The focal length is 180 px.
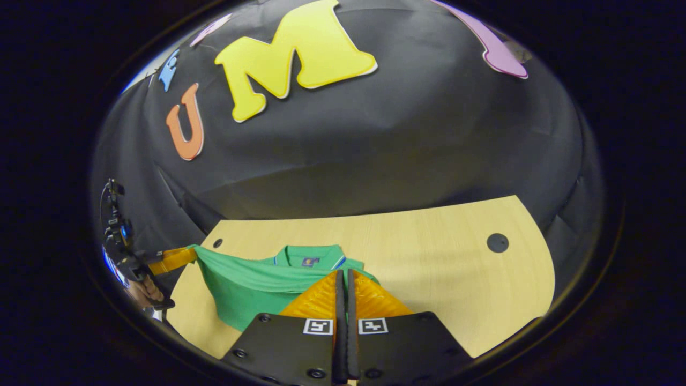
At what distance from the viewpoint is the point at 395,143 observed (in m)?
0.302

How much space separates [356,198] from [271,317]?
1.209 ft

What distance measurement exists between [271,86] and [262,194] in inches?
13.28

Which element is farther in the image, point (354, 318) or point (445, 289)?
point (445, 289)

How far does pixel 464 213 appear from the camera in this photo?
0.343m

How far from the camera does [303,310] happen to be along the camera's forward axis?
76 millimetres

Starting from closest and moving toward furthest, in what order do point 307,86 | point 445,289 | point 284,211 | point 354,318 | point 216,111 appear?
point 354,318
point 445,289
point 307,86
point 216,111
point 284,211

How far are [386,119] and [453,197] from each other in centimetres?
26.2

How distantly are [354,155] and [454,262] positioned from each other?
12.28 inches

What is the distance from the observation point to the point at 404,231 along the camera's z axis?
14.29 inches

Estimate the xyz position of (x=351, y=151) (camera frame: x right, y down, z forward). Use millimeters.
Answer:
(15, -102, 332)

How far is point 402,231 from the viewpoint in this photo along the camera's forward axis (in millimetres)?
367

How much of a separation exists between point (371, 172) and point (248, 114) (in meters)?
0.322

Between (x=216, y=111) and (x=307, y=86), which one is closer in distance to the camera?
(x=307, y=86)

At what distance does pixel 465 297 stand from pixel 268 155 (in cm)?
52.7

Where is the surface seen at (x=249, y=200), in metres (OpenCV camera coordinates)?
(-0.306, 0.013, 0.499)

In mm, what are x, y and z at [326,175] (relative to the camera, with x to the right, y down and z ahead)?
(-39, -55, 384)

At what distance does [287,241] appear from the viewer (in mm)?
439

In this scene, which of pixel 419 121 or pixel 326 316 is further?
pixel 419 121

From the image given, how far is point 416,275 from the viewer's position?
26.2 centimetres

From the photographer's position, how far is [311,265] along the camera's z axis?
348 mm

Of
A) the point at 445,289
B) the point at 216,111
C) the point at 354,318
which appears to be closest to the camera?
the point at 354,318

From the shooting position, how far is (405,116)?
25.9cm
